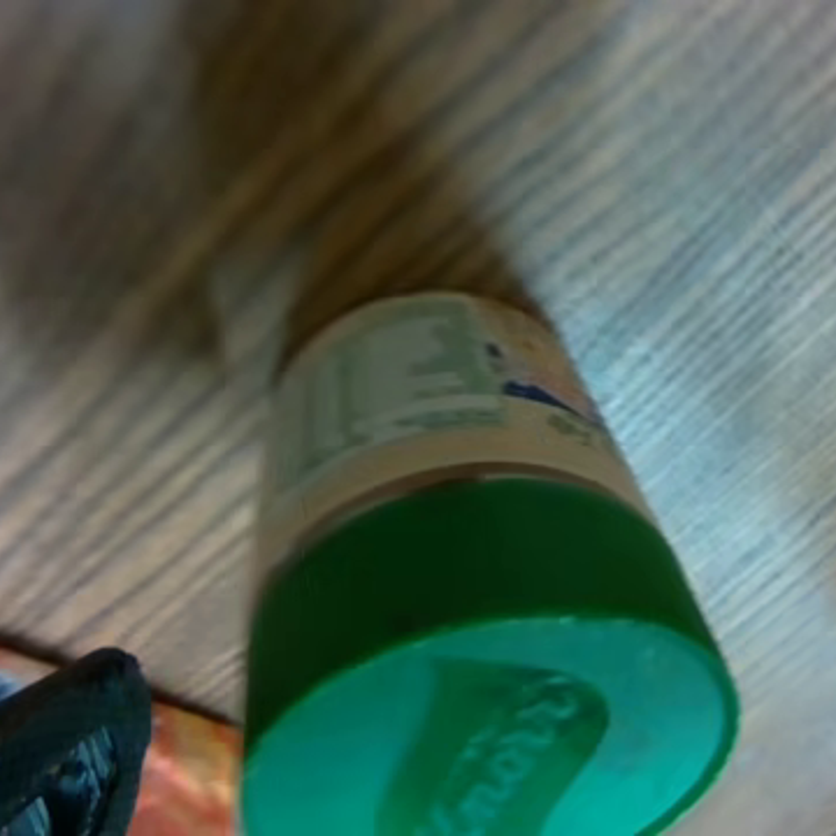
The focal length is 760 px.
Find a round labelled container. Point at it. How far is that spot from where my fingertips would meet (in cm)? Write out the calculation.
Where the fingertips would meet: pixel (515, 691), depth ≈ 9.5 cm
Round labelled container: pixel (493, 686), depth ≈ 8.6 cm
Ahead = object depth - fingertip depth = 8.6 - 9.5 = -0.9 cm
Right of the fingertips ≈ -0.2 cm
Down from the fingertips ≈ -0.4 cm
Distance = √(ahead² + right² + down²) = √((-0.9)² + (-0.2)² + (-0.4)²) = 1.0 cm
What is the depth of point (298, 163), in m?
0.130
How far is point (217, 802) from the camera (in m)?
0.189
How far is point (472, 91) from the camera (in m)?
0.130
